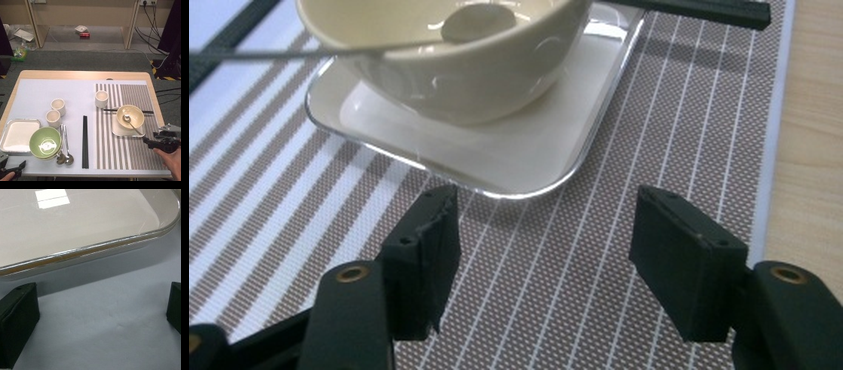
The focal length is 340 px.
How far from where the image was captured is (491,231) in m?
0.150

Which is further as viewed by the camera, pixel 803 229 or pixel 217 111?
pixel 217 111

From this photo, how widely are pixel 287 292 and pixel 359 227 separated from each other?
0.134 ft

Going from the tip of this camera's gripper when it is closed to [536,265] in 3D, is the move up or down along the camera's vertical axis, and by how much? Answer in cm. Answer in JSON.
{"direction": "down", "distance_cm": 2.7}

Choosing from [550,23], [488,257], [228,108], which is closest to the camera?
[550,23]

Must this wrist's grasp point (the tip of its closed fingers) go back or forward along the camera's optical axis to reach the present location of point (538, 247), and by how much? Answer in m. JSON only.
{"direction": "forward", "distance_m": 0.032}

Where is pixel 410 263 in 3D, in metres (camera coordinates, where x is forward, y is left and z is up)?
(0.068, 0.021, -0.016)

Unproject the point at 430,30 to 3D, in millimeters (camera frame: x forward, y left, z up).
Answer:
(185, 47, 86)

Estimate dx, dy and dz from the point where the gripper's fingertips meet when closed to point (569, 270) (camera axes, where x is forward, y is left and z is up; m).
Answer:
(0.026, -0.013, -0.029)

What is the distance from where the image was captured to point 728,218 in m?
0.140

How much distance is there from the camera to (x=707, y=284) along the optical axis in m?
0.068

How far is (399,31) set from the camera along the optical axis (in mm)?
175

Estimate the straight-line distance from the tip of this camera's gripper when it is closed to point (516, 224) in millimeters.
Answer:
40

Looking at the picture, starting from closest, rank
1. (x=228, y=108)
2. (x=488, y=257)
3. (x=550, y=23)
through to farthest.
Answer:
(x=550, y=23) → (x=488, y=257) → (x=228, y=108)

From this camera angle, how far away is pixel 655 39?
189 millimetres

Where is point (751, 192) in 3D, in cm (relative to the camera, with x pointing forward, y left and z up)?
(14.4, -10.2, -0.3)

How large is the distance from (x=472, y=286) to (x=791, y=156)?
0.544ft

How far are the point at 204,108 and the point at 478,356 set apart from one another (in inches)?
9.06

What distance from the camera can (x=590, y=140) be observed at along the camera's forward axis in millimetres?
159

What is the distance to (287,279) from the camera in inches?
5.96

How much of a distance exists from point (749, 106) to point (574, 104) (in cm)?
8.5

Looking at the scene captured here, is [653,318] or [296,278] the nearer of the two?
[653,318]

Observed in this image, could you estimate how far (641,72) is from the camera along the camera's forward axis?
0.590 feet

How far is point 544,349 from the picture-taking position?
127 mm

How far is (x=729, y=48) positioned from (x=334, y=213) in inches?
8.78

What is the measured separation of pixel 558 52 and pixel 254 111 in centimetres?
19.2
